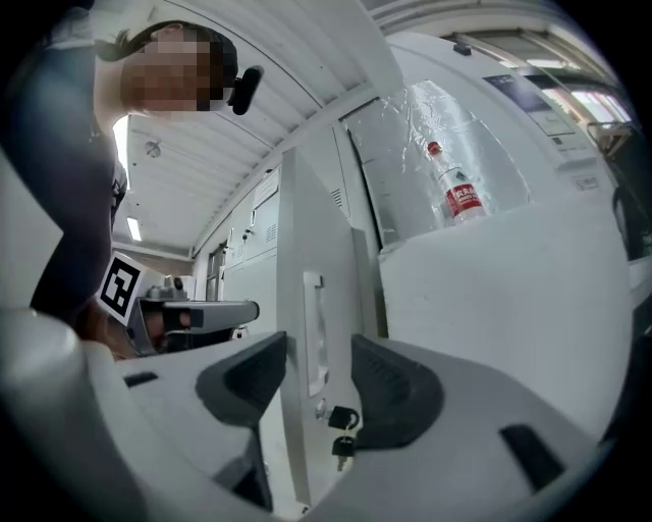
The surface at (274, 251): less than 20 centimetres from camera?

no

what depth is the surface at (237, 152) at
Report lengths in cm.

The surface at (237, 152) sits about 150.3 centimetres away.

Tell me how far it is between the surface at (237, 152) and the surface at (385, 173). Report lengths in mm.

Close to 1901 millimetres.

